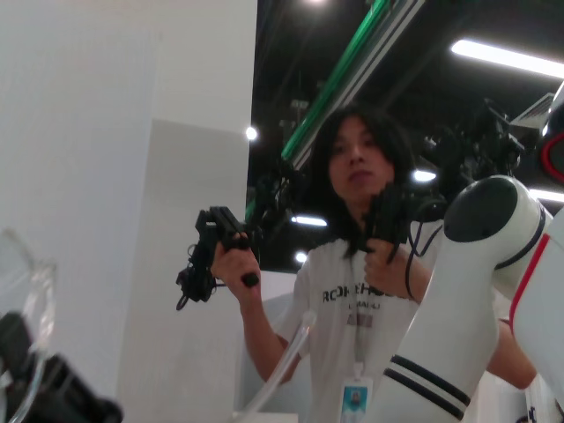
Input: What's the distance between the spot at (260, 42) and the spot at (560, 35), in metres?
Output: ~1.973 m
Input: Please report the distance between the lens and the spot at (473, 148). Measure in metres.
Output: ~1.176 m
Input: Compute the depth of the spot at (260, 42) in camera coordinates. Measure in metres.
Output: ~3.590 m
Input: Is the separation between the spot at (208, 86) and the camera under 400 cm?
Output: yes
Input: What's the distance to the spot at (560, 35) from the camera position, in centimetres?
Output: ~356.3 cm
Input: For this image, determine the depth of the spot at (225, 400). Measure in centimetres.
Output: ~157.3 cm
